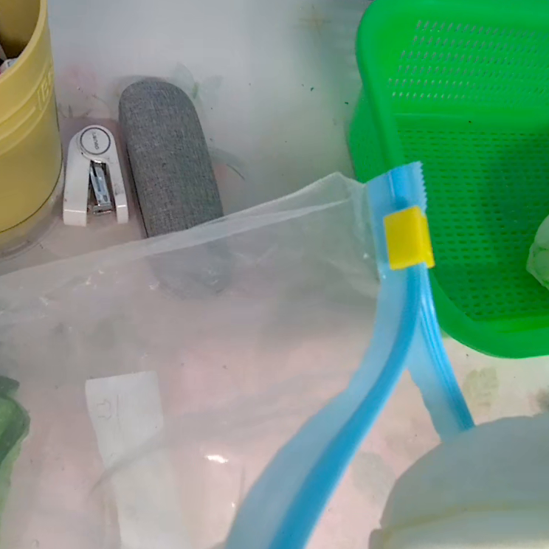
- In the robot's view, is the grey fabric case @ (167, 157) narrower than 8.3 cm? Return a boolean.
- True
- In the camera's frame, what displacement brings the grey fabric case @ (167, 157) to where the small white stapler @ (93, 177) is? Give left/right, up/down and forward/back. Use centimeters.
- 5.0 cm to the left / 1.5 cm down / 0.9 cm back.
